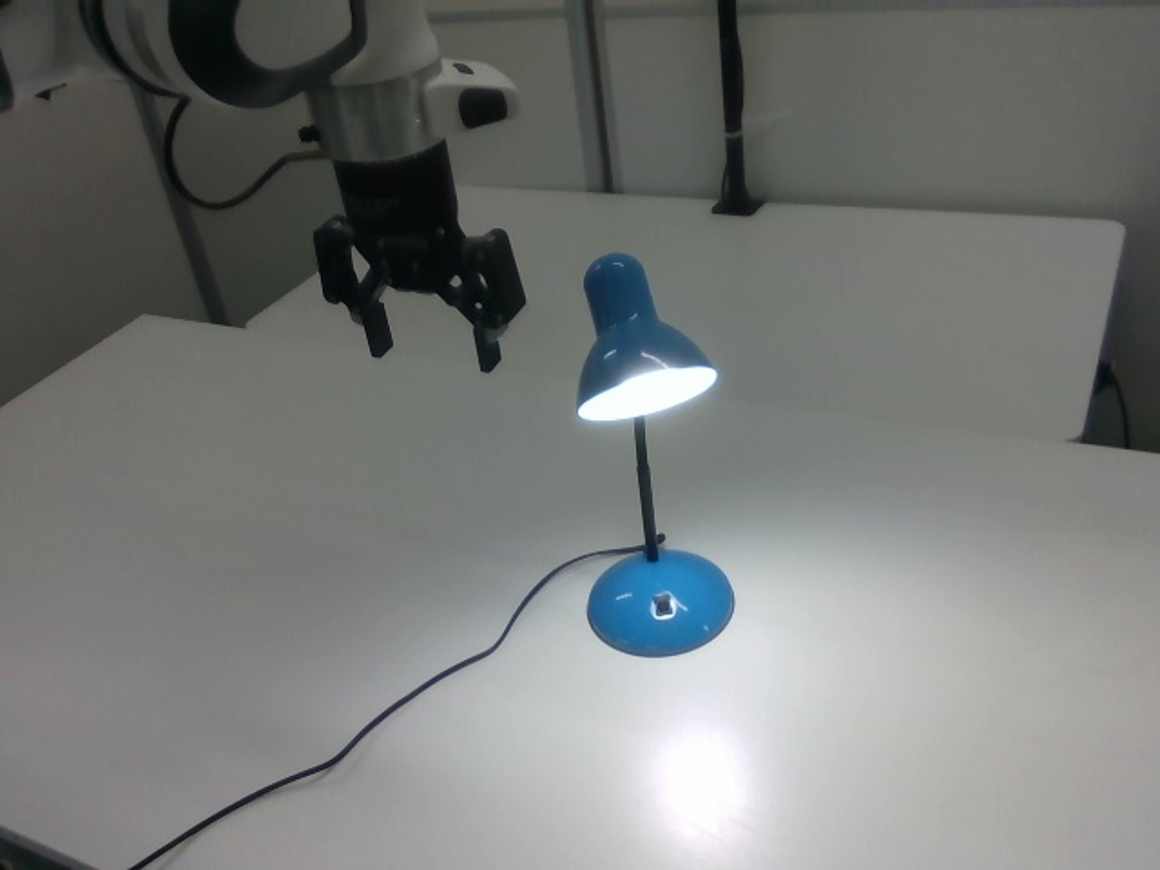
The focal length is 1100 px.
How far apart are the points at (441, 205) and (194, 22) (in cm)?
20.2
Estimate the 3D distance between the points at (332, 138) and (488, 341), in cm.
17.5
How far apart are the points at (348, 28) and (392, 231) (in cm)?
14.1
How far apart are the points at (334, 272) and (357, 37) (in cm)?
20.5
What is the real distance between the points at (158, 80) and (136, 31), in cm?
3.1
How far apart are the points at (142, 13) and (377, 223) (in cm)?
18.8
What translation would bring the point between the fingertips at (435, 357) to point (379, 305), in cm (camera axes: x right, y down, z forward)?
-4.2, -3.9, 0.1
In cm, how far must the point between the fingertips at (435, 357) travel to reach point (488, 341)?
5.8
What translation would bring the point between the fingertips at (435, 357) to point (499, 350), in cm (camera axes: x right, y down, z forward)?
4.9, -0.3, -3.2
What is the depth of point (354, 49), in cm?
62.4
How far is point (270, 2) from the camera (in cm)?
57.2
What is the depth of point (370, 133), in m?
0.671
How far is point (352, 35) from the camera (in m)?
0.613
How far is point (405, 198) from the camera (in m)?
0.704
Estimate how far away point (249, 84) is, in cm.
58.7
